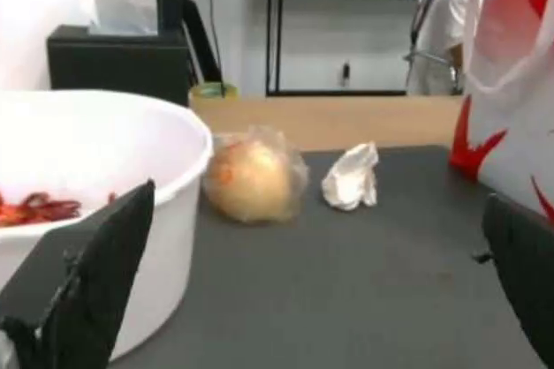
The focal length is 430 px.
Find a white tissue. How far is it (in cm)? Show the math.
Pixel: (351, 179)
Opposite edges: (326, 176), (375, 176)
Span in pixels = 375 - 326 = 49 px
Physical span ~ 5.7 cm
Depth = focal length * physical span / span in pixels = 430 * 5.7 / 49 = 50.0 cm
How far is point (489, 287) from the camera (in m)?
0.385
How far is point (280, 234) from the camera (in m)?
0.432
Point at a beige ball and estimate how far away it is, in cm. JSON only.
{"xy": [247, 182], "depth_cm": 42.7}
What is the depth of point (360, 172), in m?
0.481
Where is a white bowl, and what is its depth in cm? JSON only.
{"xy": [73, 144], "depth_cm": 40.7}
